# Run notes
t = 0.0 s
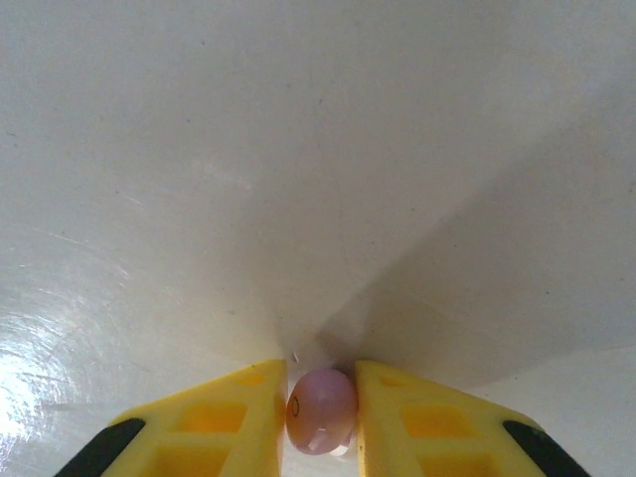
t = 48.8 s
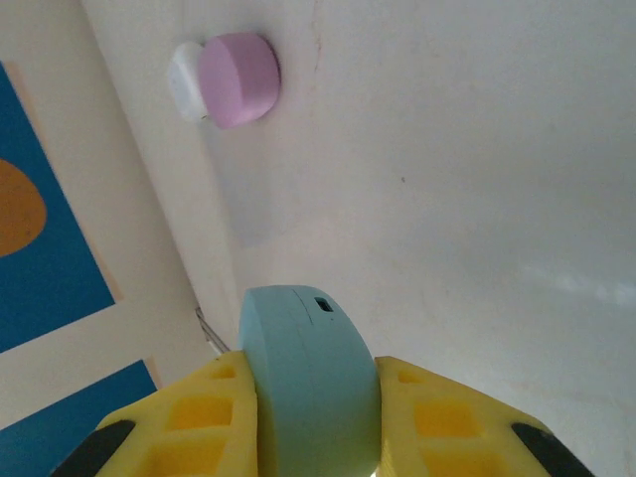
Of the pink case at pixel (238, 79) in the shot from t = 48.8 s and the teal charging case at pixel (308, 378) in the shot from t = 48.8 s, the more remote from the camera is the pink case.
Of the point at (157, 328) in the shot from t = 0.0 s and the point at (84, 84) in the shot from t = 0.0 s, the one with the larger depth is the point at (157, 328) in the shot from t = 0.0 s.
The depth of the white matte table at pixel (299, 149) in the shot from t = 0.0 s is 6.4 cm.
